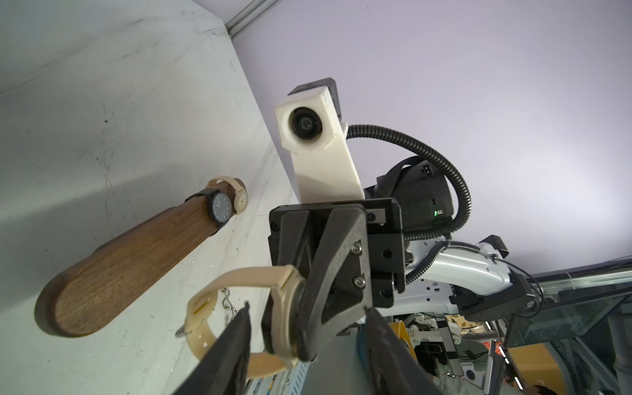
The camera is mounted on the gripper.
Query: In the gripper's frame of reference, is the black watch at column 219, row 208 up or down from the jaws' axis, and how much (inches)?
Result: The gripper's vertical error to the black watch at column 219, row 208, expressed in its own frame, is 2.5 in down.
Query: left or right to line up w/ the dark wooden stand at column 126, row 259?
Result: Looks like left.
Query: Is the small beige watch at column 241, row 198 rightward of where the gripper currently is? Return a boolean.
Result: false
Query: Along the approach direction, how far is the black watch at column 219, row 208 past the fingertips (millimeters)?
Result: It's 198 mm.
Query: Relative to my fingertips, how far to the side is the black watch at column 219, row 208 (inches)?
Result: That's 4.9 in left.
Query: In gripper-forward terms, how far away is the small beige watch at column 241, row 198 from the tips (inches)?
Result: The small beige watch at column 241, row 198 is 9.6 in ahead.
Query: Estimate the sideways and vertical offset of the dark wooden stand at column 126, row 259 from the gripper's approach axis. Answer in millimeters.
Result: In the end effector's frame, pointing the fingers straight at the dark wooden stand at column 126, row 259 calls for a shift of 163 mm left and 48 mm down.
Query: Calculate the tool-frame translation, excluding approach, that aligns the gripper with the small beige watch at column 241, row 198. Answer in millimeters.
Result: The gripper should go 107 mm left and 73 mm down.
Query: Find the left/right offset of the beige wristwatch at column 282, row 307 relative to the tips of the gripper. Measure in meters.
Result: Something like 0.012 m left.
